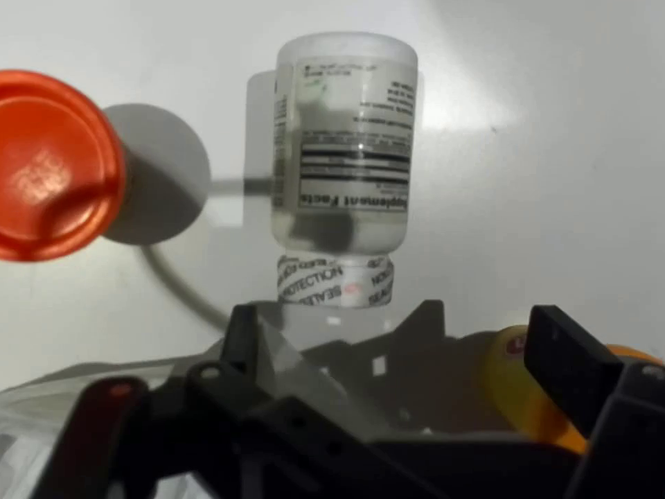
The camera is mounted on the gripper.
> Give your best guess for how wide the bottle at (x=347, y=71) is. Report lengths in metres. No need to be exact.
0.04
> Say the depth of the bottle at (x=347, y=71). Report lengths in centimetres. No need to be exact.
15
